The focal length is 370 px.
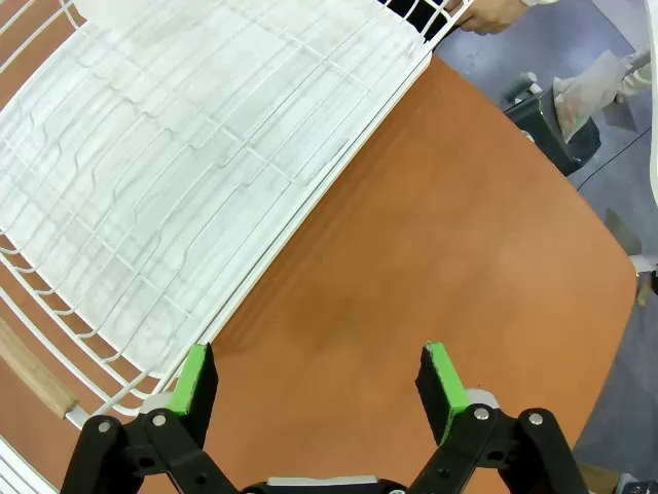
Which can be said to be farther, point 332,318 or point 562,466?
point 332,318

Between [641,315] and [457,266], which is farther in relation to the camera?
[641,315]

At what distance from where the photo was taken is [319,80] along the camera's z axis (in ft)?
1.02

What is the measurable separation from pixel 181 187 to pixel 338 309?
160mm

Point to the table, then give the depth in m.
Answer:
(463, 258), 0.315 m

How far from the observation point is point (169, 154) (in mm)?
282

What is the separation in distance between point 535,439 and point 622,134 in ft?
6.92

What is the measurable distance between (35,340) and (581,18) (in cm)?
260.9

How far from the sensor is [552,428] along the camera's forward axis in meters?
0.09

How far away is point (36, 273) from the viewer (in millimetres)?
250

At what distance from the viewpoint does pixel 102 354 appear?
25.3 cm

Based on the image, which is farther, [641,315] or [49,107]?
[641,315]

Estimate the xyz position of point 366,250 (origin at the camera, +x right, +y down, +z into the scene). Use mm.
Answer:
(30, -4, 302)

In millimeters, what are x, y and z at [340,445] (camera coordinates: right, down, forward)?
(9, 156, 279)

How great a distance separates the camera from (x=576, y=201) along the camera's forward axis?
347mm

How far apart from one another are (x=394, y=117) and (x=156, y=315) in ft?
0.86

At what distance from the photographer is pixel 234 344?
27.6 cm

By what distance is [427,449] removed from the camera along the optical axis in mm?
290
